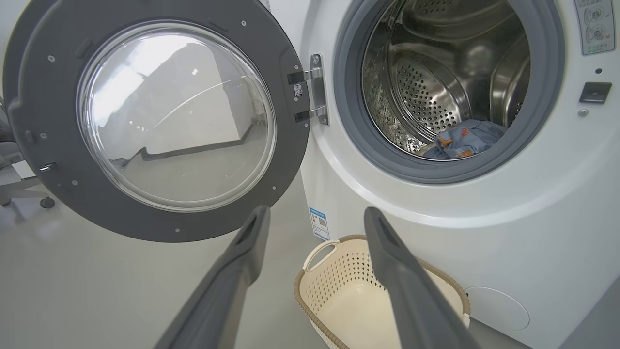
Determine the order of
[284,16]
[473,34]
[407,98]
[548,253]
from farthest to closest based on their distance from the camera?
[407,98]
[473,34]
[284,16]
[548,253]

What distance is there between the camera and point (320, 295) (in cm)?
53.3

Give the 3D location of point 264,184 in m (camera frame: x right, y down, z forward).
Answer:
(-0.093, 0.021, 0.492)

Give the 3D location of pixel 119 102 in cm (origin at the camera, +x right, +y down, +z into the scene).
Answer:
(-27.2, -10.5, 33.3)

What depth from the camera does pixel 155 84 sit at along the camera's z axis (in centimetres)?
34.5

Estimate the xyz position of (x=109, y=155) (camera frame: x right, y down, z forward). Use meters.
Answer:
(-0.301, -0.029, 0.350)

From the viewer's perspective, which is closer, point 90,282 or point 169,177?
point 169,177

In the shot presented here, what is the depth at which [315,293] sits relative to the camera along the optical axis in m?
0.52

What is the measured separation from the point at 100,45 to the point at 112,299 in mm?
708

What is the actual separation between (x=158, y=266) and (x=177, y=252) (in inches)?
2.61

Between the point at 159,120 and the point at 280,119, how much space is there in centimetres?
20.2

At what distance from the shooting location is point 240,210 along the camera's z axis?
48.9 centimetres

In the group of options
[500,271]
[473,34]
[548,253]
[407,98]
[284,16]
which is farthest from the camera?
[407,98]

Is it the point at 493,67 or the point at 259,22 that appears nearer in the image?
the point at 259,22

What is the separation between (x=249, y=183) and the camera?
475 mm

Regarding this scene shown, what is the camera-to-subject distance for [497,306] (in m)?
0.41

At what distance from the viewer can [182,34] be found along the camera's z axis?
334mm

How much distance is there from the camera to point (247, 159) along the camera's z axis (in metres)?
0.46

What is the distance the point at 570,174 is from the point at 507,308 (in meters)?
0.26

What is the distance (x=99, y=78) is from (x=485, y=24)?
0.74m

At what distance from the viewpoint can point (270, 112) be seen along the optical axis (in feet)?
1.46

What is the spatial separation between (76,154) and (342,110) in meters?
0.44

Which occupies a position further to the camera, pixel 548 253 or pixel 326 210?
pixel 326 210
